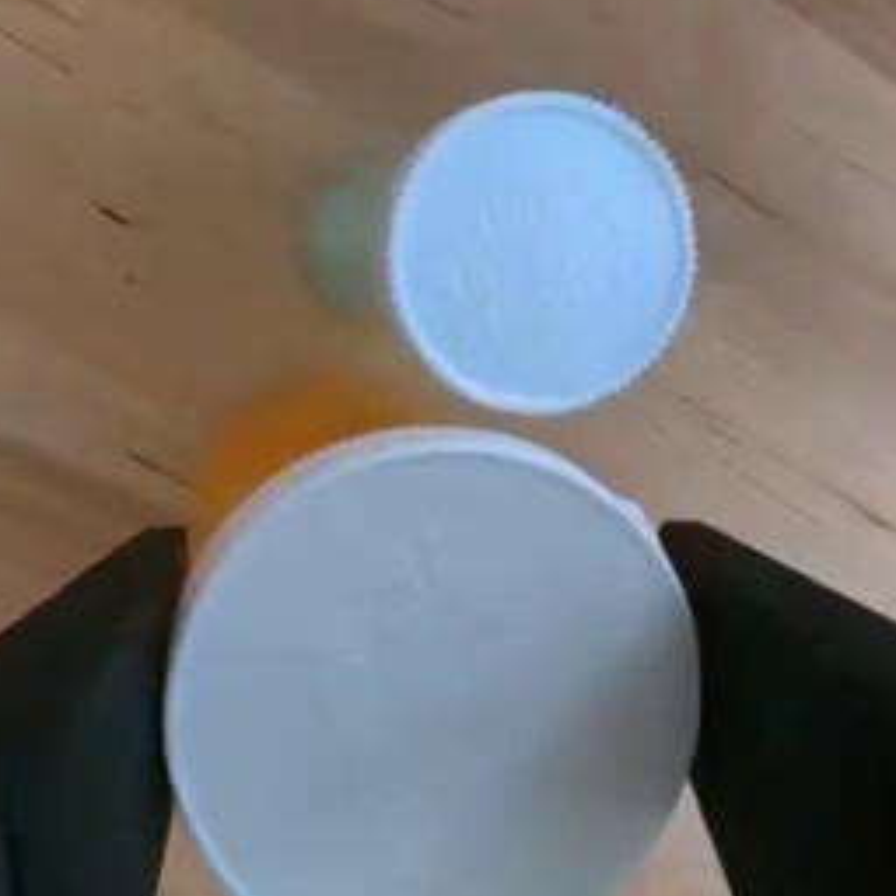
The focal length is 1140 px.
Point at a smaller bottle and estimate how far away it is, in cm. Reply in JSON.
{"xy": [540, 246], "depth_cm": 9.3}
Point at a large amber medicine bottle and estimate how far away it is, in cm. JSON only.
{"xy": [432, 705], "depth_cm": 8.8}
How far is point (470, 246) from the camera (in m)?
0.092
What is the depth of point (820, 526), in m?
0.172
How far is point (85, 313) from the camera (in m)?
0.150
